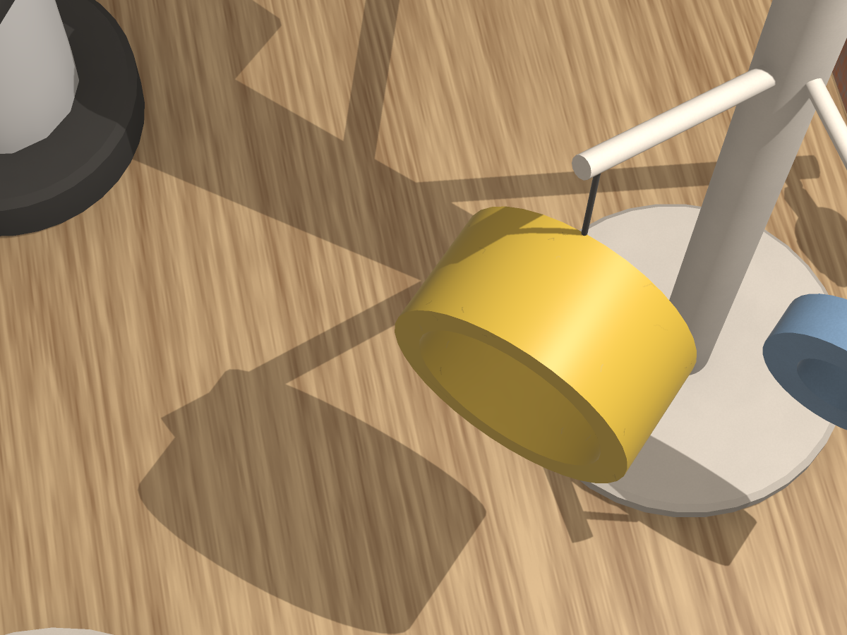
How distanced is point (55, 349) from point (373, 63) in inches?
8.71

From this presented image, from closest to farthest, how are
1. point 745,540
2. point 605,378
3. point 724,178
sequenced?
1. point 605,378
2. point 724,178
3. point 745,540

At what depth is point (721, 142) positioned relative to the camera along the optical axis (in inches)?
34.68

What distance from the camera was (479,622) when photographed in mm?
781

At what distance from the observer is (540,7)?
91.2 centimetres

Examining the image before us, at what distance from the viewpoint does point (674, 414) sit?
31.76 inches

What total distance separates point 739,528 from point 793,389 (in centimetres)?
15.6

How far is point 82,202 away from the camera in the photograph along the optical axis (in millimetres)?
849

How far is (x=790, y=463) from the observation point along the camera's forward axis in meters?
0.798

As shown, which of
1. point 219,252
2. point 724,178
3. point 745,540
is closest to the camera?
point 724,178

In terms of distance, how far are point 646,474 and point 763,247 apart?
13.2 centimetres

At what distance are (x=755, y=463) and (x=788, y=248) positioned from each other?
0.372 ft

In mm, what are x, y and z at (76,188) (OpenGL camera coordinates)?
(-168, 63, -835)

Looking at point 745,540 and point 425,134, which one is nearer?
point 745,540

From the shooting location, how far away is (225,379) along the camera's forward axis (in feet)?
2.711

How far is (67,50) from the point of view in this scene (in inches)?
32.40

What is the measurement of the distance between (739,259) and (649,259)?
5.56 inches

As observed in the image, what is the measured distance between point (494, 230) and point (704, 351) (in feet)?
0.731

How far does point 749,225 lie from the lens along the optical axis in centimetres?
67.0

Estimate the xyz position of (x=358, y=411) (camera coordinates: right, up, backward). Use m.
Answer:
(-0.031, -0.045, -0.821)

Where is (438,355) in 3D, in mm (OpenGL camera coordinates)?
(6, -14, -637)
